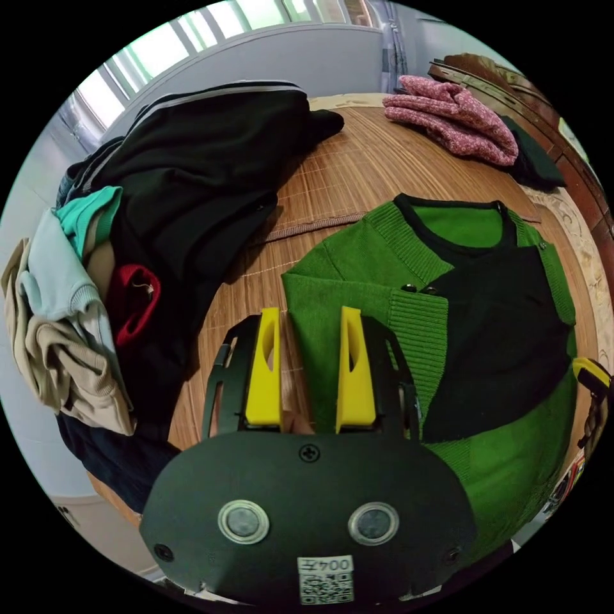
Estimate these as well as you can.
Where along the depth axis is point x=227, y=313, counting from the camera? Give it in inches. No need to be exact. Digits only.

8

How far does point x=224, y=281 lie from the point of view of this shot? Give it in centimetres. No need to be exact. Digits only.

23

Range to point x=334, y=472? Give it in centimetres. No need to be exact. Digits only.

4

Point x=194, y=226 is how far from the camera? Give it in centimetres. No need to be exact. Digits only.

17

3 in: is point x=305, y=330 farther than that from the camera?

yes

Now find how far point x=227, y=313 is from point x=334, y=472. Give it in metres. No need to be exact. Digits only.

0.21

